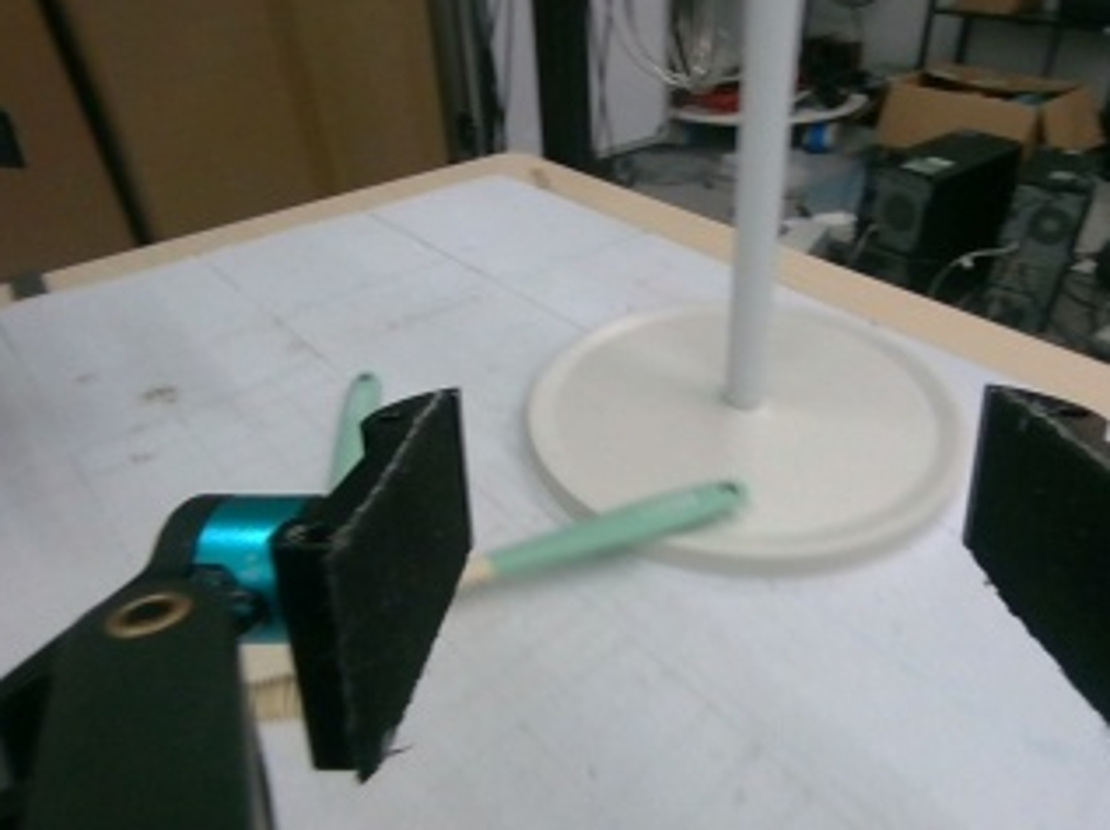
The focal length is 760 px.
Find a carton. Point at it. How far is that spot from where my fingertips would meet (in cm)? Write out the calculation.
Where the fingertips would meet: pixel (702, 452), depth ~ 11.2 cm
Carton: pixel (1034, 110), depth ~ 223.1 cm
Forward = object depth - fingertip depth = 223.1 - 11.2 = 211.9 cm
Right of the fingertips ~ 115.0 cm
Down from the fingertips ~ -88.5 cm
Distance = sqrt(forward**2 + right**2 + down**2) = sqrt(211.9**2 + 115.0**2 + (-88.5)**2) = 256.8 cm
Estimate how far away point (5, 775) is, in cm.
5.8
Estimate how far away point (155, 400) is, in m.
0.393
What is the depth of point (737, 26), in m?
2.968
